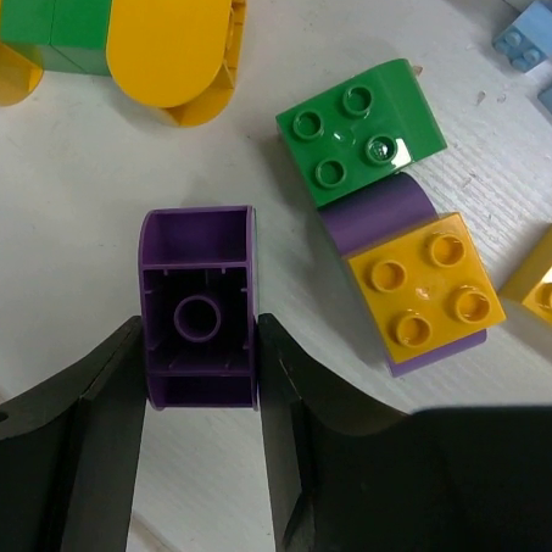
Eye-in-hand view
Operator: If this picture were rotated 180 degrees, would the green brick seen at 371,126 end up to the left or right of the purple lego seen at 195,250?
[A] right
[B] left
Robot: [B]
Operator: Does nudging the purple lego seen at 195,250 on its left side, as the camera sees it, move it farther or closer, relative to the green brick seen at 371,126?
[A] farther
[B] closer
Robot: [B]
